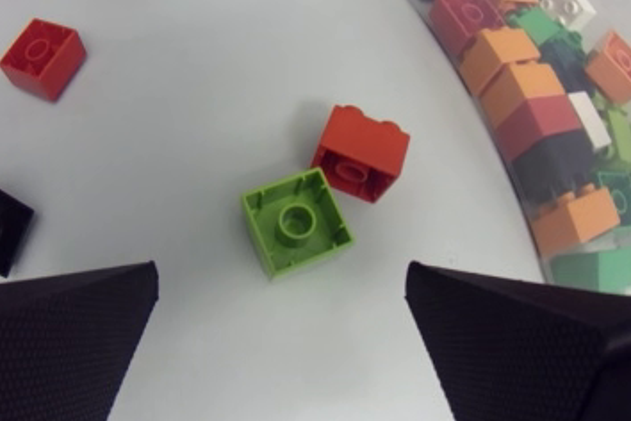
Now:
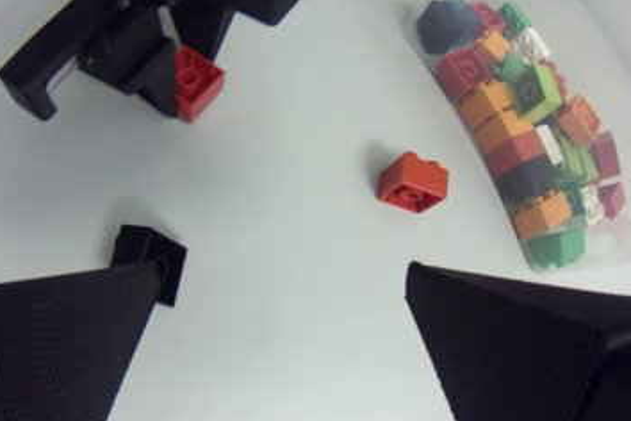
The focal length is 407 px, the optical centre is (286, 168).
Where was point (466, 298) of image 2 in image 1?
on the gripper
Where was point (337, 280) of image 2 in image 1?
[226, 285]
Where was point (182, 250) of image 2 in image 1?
[29, 213]
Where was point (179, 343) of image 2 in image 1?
hidden
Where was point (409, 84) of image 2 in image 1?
[389, 35]
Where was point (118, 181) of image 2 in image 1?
[3, 134]
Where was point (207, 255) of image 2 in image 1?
[66, 227]
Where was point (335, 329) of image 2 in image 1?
[212, 353]
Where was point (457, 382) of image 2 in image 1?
on the gripper
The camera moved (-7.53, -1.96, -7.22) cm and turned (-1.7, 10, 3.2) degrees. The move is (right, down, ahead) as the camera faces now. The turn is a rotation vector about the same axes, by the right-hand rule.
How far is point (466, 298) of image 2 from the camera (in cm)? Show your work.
In image 1: it moves with the camera, so can't triangulate
Depth by eye: about 7.4 cm
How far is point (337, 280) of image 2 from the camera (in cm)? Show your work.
In image 1: (226, 285)
Lens distortion: small
Without the rotation = (226, 285) rotated by (1.7, -10, -3.2) degrees = (158, 282)
Disparity in x = 158 - 337 = -179 px
Pixels from centre = 158 - 286 = -128 px
Depth = (focal length * move right - pixels from centre * move ahead) / disparity = (407 * (-7.53) - (-128) * (-7.22)) / (-179) = (-3064.71 - 924.16) / (-179) = -3988.87 / (-179) = 22.3 cm
